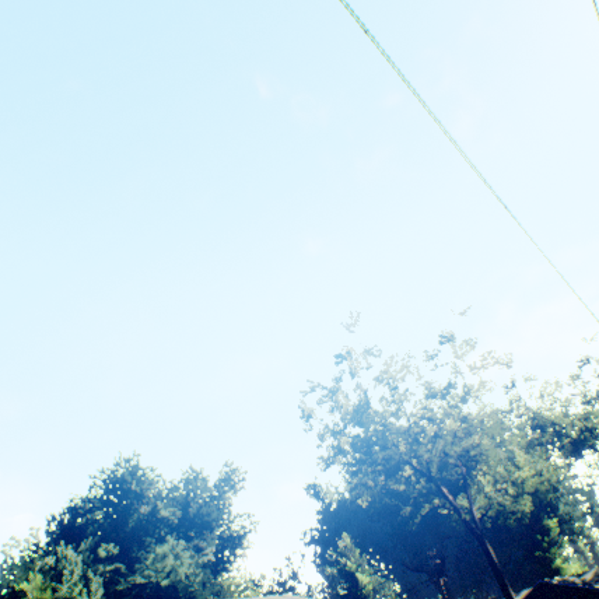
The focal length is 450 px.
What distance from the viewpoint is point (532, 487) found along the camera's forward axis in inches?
2662

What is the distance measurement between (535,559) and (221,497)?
52.1m

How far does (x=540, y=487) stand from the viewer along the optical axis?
71.2 meters

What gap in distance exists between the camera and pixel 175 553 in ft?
148

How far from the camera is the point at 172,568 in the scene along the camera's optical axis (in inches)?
1708

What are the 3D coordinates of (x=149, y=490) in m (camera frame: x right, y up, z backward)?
(-16.99, -22.57, -50.28)

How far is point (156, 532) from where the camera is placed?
167ft

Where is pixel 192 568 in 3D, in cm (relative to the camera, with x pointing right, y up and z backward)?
(-1061, -2767, -4345)

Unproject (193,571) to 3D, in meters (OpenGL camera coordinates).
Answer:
(-10.38, -27.69, -43.03)

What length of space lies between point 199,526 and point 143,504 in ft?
23.7

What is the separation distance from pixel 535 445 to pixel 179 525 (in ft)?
152

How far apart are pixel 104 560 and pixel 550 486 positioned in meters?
67.9

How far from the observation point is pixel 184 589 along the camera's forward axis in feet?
135

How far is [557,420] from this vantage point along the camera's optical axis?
51612 mm

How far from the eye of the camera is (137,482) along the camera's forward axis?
50655 mm

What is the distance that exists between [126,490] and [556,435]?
50.3 m

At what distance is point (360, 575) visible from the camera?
5712 cm
